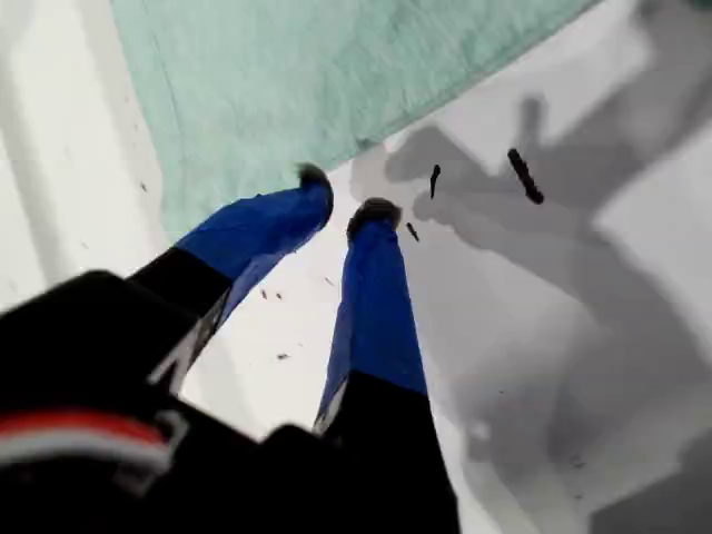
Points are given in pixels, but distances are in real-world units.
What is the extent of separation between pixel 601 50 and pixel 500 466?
126mm

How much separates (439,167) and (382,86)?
0.032 meters

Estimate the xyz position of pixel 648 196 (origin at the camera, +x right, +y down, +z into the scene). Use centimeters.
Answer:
(7.1, -1.7, 13.2)

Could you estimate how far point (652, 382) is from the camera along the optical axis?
0.142 m

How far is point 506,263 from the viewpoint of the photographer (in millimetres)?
160

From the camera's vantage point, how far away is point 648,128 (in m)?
0.128

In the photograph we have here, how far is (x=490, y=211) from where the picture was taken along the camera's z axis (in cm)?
16.0

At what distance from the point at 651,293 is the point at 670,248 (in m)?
0.012

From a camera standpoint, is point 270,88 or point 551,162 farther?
point 270,88

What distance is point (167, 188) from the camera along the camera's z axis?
0.840ft

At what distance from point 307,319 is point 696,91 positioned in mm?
151

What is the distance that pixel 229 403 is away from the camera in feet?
0.890

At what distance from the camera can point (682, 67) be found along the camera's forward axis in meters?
0.121

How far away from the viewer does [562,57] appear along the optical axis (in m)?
0.136

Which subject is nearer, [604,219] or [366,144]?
[604,219]

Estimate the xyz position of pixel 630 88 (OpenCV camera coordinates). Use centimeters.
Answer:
(6.5, -4.2, 12.9)

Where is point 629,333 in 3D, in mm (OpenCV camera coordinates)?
(72, 17, 143)

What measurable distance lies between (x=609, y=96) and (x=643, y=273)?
4.4 centimetres

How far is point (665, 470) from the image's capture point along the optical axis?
145 mm

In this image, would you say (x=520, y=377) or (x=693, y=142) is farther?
(x=520, y=377)

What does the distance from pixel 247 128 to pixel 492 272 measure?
11.2cm
